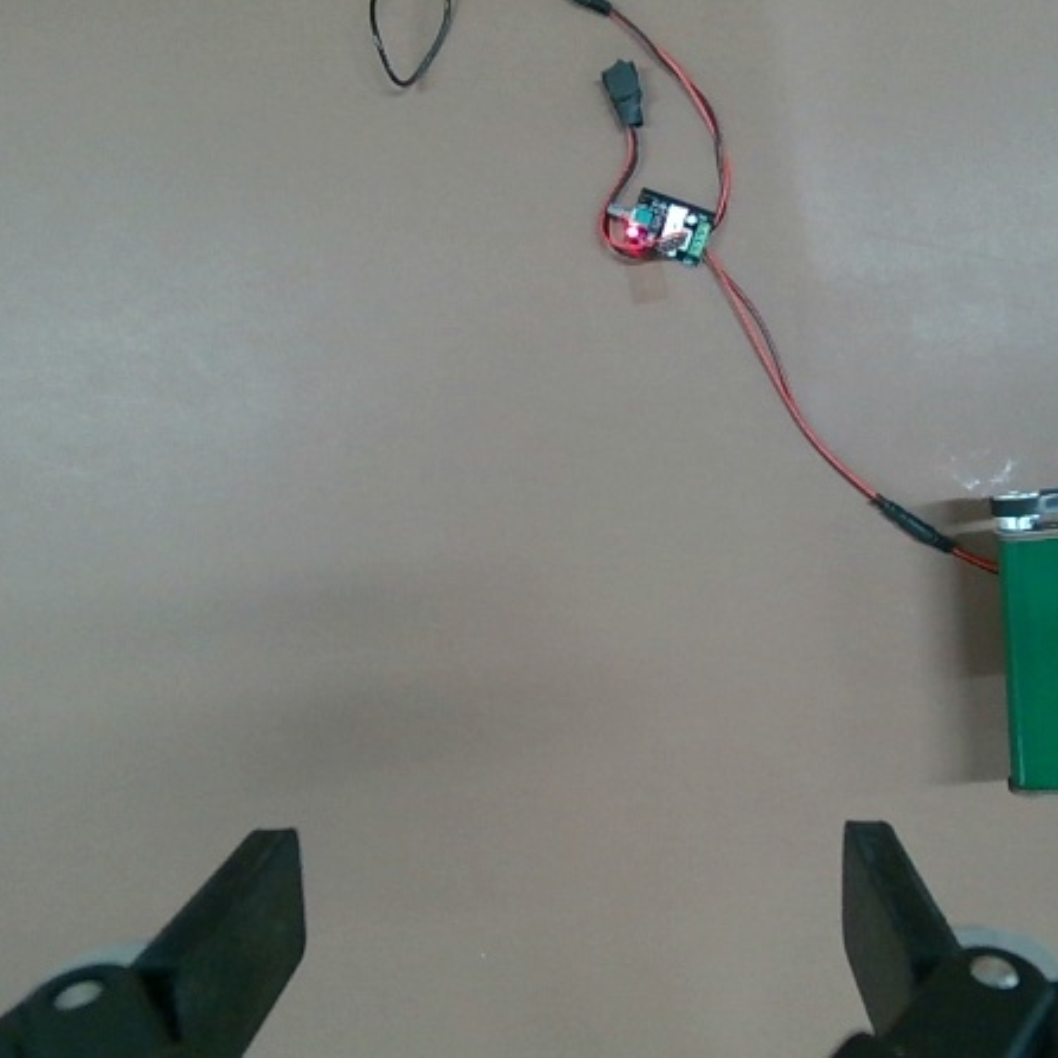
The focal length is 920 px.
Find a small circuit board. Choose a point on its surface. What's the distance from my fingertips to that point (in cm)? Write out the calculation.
Where the fingertips would meet: at (578, 846), depth ≈ 16.4 cm
Small circuit board: at (663, 226), depth ≈ 56.7 cm
Ahead = object depth - fingertip depth = 56.7 - 16.4 = 40.3 cm
Right of the fingertips ≈ 2.7 cm
Down from the fingertips ≈ -23.1 cm
Distance = √(ahead² + right² + down²) = √(40.3² + 2.7² + (-23.1)²) = 46.5 cm
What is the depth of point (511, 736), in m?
0.615
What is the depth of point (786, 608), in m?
0.600
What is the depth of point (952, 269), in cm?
57.4
